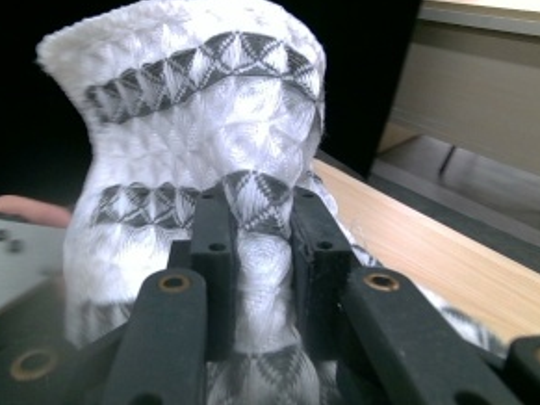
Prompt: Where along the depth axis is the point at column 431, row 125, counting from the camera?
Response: Its depth is about 175.6 cm.

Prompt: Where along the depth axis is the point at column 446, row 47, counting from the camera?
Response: Its depth is about 157.7 cm.

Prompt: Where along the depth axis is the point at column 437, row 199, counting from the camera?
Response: Its depth is about 177.0 cm.

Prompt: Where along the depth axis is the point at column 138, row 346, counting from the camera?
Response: Its depth is about 5.5 cm.

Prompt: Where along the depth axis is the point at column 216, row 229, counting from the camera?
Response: Its depth is about 8.5 cm.

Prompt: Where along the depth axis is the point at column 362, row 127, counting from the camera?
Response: Its depth is about 138.7 cm.

